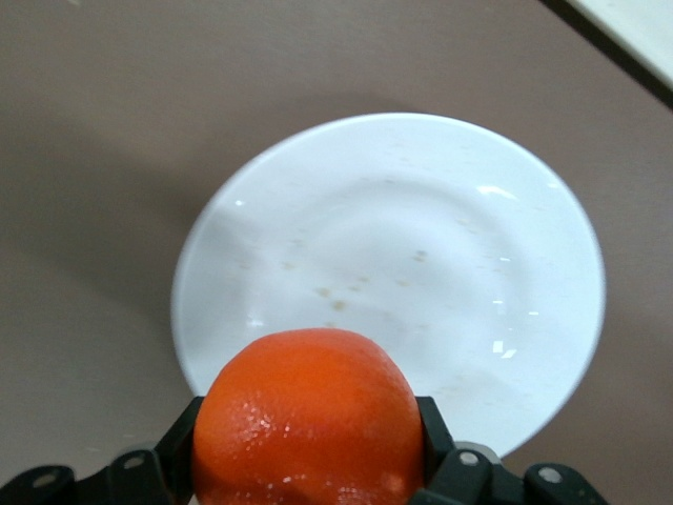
- closer one? the spot at (101, 407) / the orange at pixel (309, 417)
Reply in plain English.
- Of the spot at (101, 407) and the orange at pixel (309, 417), the one in front from the camera's view is the orange at pixel (309, 417).
- Depth of the spot at (573, 64) from the viewer? Reply in plain English.
- In camera coordinates, the spot at (573, 64) has a depth of 20.4 cm.
- What's the length of the vector from the spot at (231, 379) to the orange at pixel (309, 417)? Reply in plain English.
- Between the spot at (231, 379) and the orange at pixel (309, 417), the distance is 3.0 cm.
- How far from the camera would you say the spot at (603, 336) is? Reply in plain English.
- The image puts the spot at (603, 336) at a depth of 25.9 cm.
- The spot at (300, 419) — depth? Reply in plain English.
- The spot at (300, 419) sits 11.6 cm from the camera.
- Give me the range from the camera to the spot at (231, 379). Reply in plain English.
- The distance between the lens and the spot at (231, 379) is 13.0 cm.
- Which of these is closer to the viewer: the spot at (383, 354) or the spot at (496, 420)? Reply in plain English.
- Of the spot at (383, 354) and the spot at (496, 420), nearest the camera position is the spot at (383, 354).
- What is the distance between the spot at (383, 354) and the spot at (603, 336), measured point to point? Reply in plain English.
- The distance of the spot at (383, 354) from the spot at (603, 336) is about 19.2 cm.
